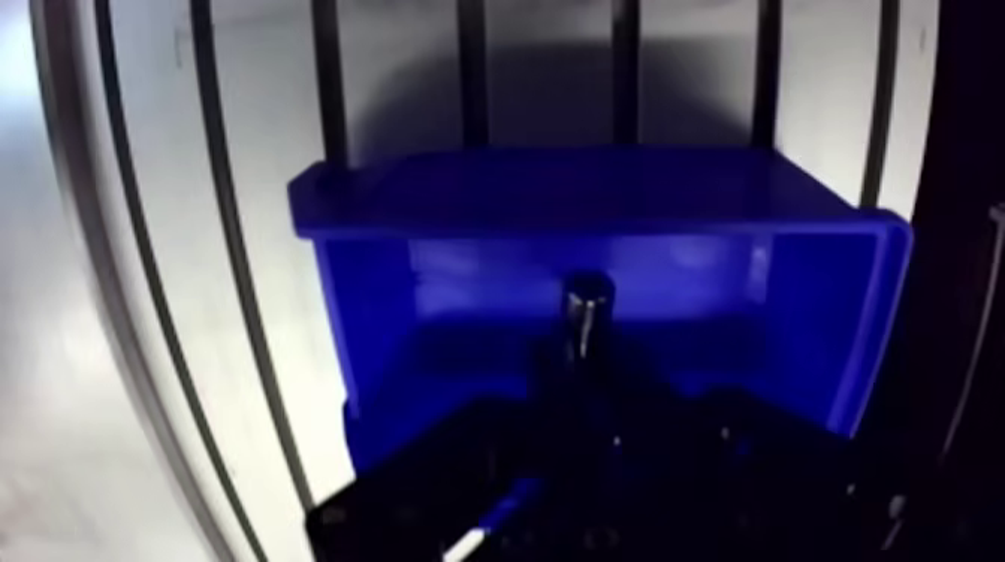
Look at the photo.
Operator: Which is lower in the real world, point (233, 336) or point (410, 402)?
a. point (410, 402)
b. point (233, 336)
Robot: b. point (233, 336)
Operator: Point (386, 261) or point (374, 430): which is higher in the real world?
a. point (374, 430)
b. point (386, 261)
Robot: a. point (374, 430)
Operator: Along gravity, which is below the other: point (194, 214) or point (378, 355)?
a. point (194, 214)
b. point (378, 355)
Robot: a. point (194, 214)
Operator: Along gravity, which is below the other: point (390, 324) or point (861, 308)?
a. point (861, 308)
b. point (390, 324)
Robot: b. point (390, 324)
